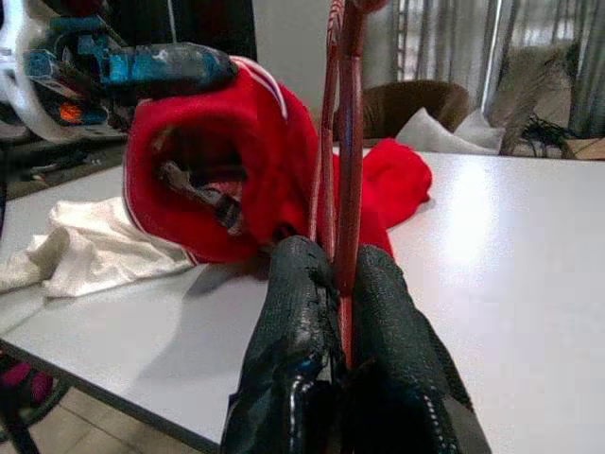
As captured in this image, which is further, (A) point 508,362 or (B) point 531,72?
(B) point 531,72

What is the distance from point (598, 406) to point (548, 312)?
8.8cm

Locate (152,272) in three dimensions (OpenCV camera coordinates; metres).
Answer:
(-0.154, 0.050, 0.398)

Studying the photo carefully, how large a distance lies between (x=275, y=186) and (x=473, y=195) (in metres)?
0.37

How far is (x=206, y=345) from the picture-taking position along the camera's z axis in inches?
11.66

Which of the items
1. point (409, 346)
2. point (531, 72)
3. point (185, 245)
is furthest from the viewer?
point (531, 72)

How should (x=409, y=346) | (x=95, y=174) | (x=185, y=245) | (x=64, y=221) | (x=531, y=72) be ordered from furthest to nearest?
(x=531, y=72) → (x=95, y=174) → (x=64, y=221) → (x=185, y=245) → (x=409, y=346)

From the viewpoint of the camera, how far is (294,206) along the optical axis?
0.29m

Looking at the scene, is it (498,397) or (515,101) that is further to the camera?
(515,101)

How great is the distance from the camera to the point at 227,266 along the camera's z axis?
16.00 inches

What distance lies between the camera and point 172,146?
0.799 ft

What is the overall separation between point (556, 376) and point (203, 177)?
0.27m

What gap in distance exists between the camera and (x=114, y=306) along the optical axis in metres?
0.36

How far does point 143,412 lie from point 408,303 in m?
0.24

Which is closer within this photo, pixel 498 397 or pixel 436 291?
pixel 498 397

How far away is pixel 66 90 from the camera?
21.2 cm

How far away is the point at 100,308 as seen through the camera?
1.169 feet

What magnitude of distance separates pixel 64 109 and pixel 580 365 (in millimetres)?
365

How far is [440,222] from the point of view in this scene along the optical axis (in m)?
0.47

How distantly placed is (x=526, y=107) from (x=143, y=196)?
136.3 cm

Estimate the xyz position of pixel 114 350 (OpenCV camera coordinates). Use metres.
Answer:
(-0.147, 0.099, 0.302)

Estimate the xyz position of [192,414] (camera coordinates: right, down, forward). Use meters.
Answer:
(-0.067, 0.118, 0.239)

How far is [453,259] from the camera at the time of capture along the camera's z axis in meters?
0.39
